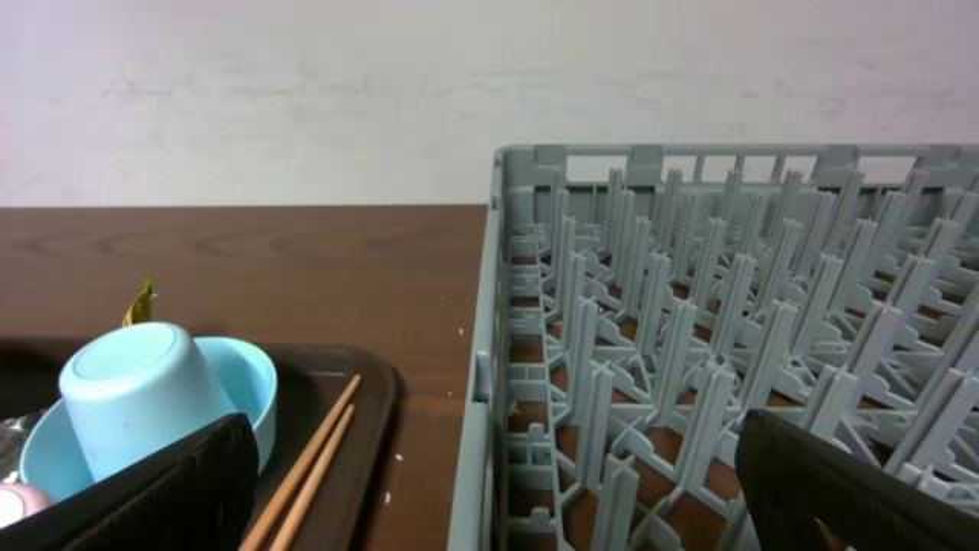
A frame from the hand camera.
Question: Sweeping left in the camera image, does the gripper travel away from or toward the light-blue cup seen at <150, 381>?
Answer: toward

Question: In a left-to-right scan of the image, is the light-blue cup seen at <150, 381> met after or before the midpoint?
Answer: before

